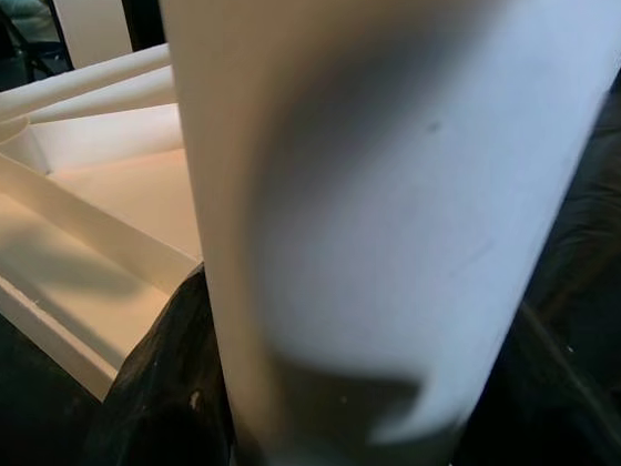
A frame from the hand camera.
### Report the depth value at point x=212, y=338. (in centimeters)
6.5 cm

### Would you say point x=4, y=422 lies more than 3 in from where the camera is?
Yes

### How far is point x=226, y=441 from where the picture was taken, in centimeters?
6.6 cm

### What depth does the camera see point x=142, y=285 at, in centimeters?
17.4 cm

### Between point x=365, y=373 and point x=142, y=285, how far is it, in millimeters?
139 mm

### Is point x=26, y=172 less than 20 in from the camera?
Yes

